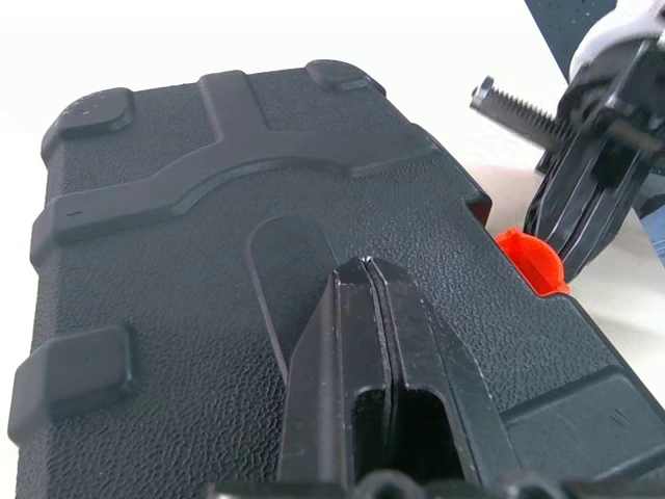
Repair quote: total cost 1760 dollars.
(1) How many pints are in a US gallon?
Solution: There are 8 pints in a US gallon.
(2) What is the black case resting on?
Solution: The black case is resting on a white surface.
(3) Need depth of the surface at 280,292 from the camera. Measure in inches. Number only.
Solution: 4.2
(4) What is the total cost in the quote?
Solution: 1760 dollars
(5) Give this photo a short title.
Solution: Robot grippers at a black case
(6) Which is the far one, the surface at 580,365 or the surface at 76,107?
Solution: surface at 76,107
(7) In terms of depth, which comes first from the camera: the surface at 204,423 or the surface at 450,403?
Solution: surface at 450,403
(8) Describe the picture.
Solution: A robot's black gripper hovers over a textured black plastic case with an orange-red latch, while another black gripper reaches in at the right.
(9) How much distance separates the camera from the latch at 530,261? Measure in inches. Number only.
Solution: 5.9
